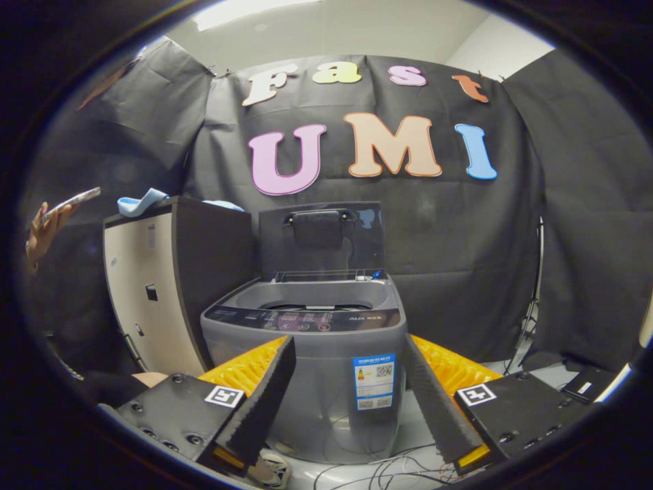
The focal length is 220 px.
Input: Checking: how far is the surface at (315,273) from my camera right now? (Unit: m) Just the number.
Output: 0.618
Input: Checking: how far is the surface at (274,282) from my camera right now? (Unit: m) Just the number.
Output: 0.539
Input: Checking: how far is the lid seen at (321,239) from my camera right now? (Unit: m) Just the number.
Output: 0.615
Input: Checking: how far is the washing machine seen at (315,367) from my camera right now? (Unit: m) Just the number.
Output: 0.260
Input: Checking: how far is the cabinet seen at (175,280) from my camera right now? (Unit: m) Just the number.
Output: 0.309
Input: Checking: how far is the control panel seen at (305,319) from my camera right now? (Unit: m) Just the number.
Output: 0.310
